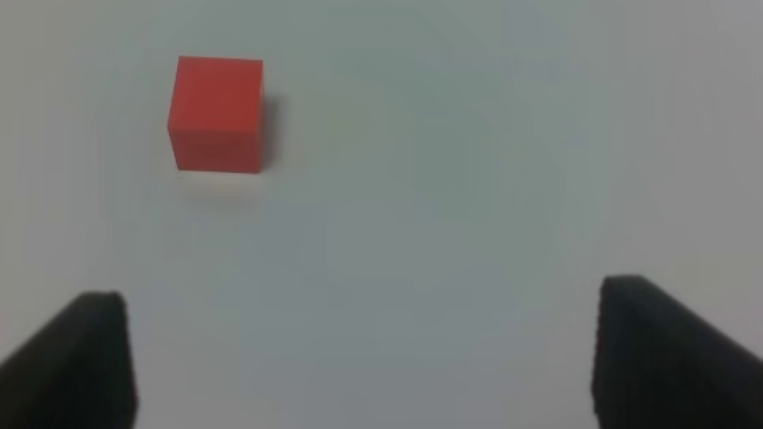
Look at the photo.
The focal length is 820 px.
[INFO] fingertip distance (the red cube at (x=215, y=130)): 26.0 centimeters
